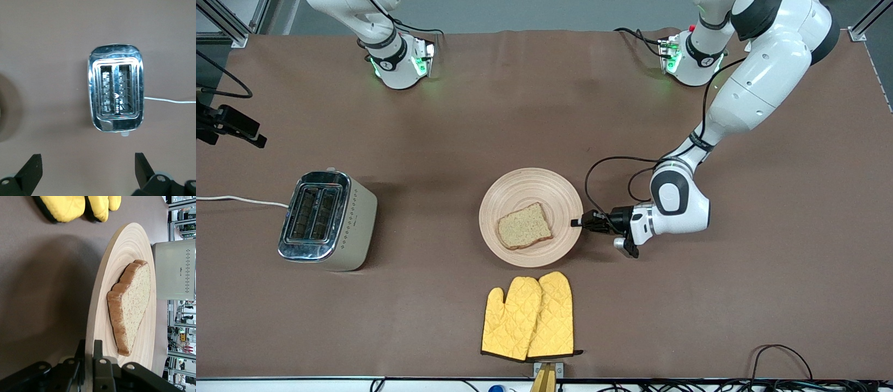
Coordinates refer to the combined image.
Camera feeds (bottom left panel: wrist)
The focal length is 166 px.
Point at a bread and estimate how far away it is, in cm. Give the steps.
Position in the image: (131, 304)
Edges: (114, 337), (141, 260)
Size in pixels = sqrt((141 - 114)^2 + (337 - 260)^2) = 82 px
True size ≈ 12.4 cm
Depth = focal length * true size / size in pixels = 166 * 12.4 / 82 = 25.1 cm
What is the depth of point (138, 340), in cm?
30.5
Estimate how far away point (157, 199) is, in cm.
83.6
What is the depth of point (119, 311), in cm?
20.5
